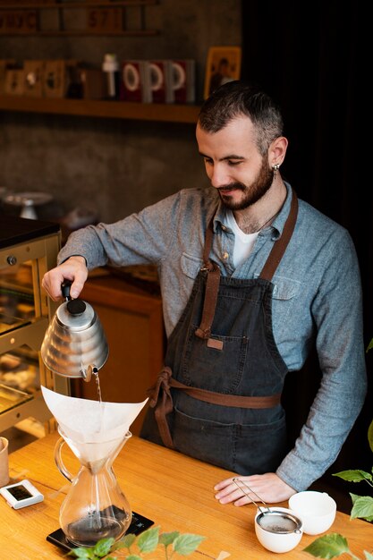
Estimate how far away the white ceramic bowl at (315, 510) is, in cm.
157.9
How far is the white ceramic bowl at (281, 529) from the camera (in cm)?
145.2
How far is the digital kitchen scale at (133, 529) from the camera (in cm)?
150.3
